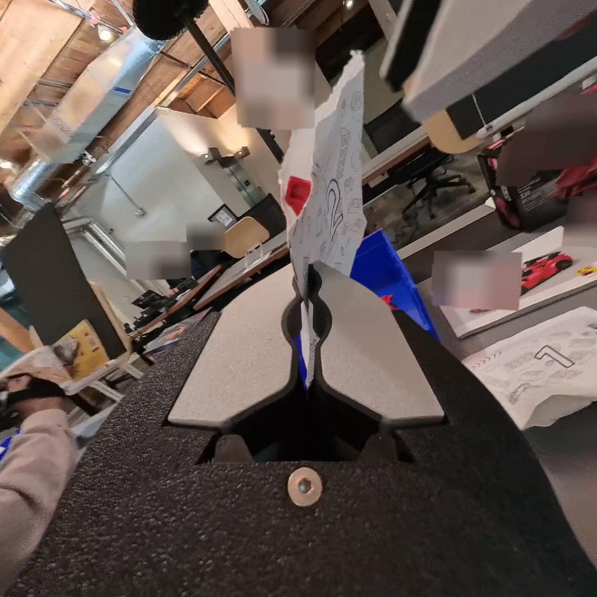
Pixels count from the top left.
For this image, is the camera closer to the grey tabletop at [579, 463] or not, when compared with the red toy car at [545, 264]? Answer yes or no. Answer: yes
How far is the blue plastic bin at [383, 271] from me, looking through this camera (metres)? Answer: approximately 0.604 m
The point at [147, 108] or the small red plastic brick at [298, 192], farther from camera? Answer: the point at [147, 108]
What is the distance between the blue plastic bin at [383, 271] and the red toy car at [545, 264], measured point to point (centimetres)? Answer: approximately 27.4 cm
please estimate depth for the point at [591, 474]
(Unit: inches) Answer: approximately 8.1 in
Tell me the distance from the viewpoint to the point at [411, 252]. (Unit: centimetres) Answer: approximately 64.8 cm
